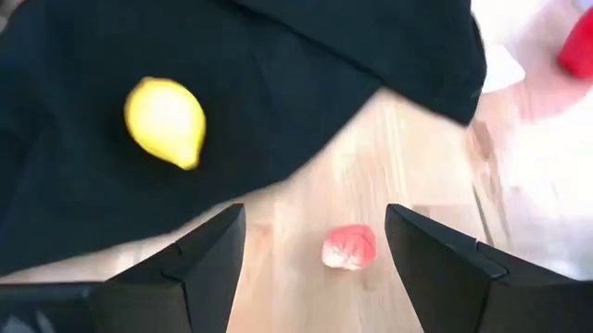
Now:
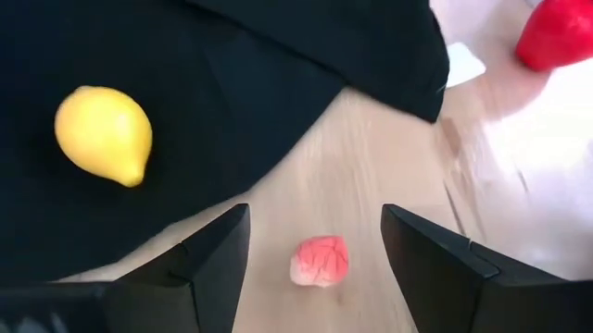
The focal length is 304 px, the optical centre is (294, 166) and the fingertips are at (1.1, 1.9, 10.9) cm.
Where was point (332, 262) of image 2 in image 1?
[361, 248]
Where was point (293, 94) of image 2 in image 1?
[331, 92]
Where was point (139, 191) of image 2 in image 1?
[193, 172]
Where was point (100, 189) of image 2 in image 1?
[159, 169]
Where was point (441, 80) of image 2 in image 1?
[477, 85]
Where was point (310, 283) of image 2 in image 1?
[340, 266]
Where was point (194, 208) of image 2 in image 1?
[239, 190]
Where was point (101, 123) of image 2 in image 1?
[164, 112]
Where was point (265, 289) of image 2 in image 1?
[299, 268]
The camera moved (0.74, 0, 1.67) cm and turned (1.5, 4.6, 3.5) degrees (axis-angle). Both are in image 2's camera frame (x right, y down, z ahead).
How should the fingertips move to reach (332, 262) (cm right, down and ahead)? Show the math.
Match in image 1: (361, 248)
Lens distortion: small
Corrected for the turn = (361, 248) rotated by (-1.5, -4.6, -3.5) degrees = (341, 252)
Parallax in y = 252 − 262 = -10 px
Pixels from centre = 252 − 166 = 86 px
Depth = (focal length × move down − pixels from centre × move ahead) ÷ parallax = (304 × 0 − 86 × 1.67) ÷ (-10) = (0 − 143.62) ÷ (-10) = -143.62 ÷ (-10) = 14.4 cm
Right of the camera = (x − centre x) × depth ÷ focal length = (332 − 294) × 14.4 ÷ 304 = 1.8 cm
Down from the camera = (y − centre y) × depth ÷ focal length = (262 − 166) × 14.4 ÷ 304 = 4.5 cm
From the fingertips = (right, down, depth) − fingertips = (1.8, 4.5, 14.4) − (1.1, 1.9, 10.9) = (0.7, 2.6, 3.5) cm
If I closed now, would that point be between the fingertips? no
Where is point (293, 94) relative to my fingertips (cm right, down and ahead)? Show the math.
Match in image 1: (331, 92)
Lens distortion: small
Corrected for the turn = (331, 92) rotated by (-1.5, -4.6, -3.5) degrees = (302, 99)
Parallax in x = 302 − 293 = 9 px, too small to triangulate
Depth ≈ 19.9 cm
Right of the camera = (x − centre x) × depth ÷ focal length = (293 − 294) × 19.9 ÷ 304 = -0.1 cm
Down from the camera = (y − centre y) × depth ÷ focal length = (94 − 166) × 19.9 ÷ 304 = -4.7 cm
From the fingertips = (right, down, depth) − fingertips = (-0.1, -4.7, 19.9) − (1.1, 1.9, 10.9) = (-1.2, -6.6, 9.0) cm
If I closed now, would that point be between the fingertips? no
